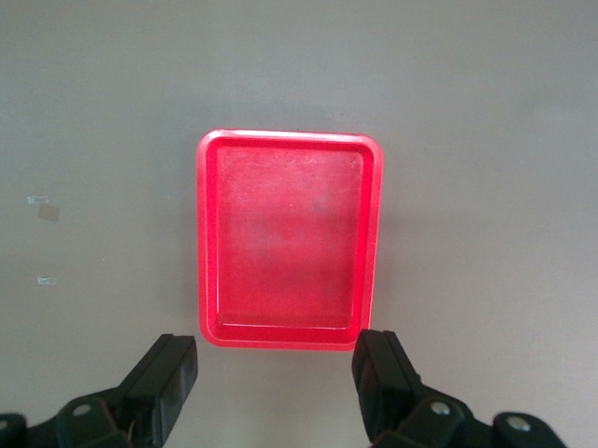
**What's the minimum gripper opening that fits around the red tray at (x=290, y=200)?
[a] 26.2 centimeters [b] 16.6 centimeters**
a

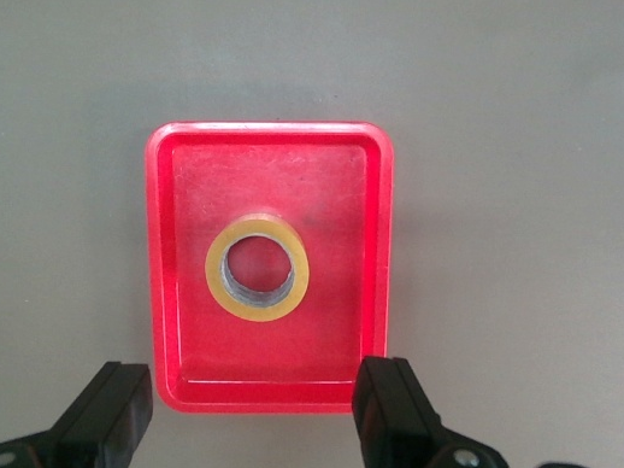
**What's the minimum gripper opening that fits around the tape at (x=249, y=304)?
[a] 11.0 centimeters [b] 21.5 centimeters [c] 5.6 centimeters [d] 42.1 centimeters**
a

